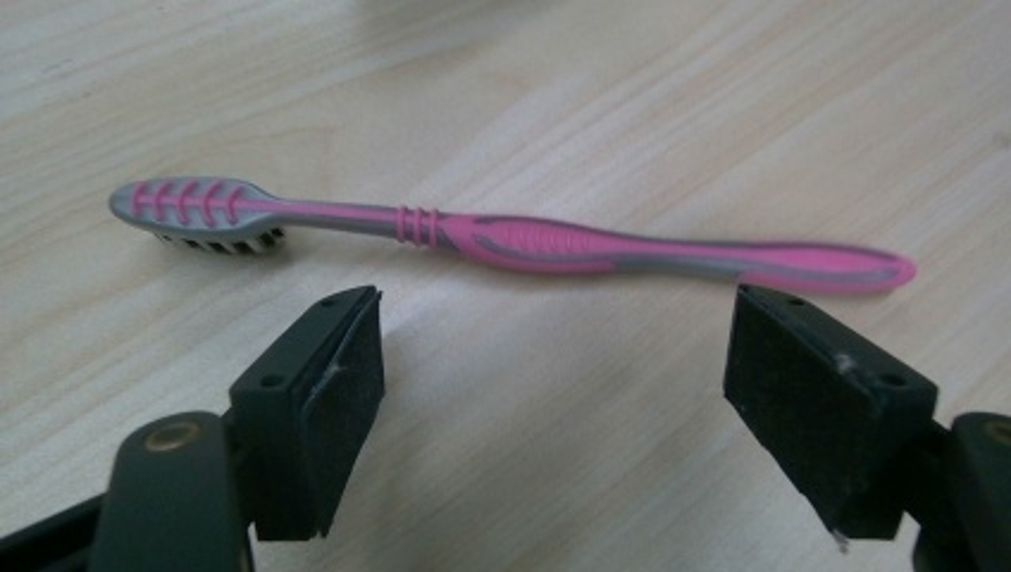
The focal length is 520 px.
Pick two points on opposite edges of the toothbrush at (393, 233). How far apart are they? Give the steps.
True size ≈ 18.3 cm
Edge pixels: (110, 203), (895, 287)
Apparent size = √((895 - 110)² + (287 - 203)²) = 789 px
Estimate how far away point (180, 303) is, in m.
0.12
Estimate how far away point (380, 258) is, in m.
0.12
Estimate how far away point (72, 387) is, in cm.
10.7
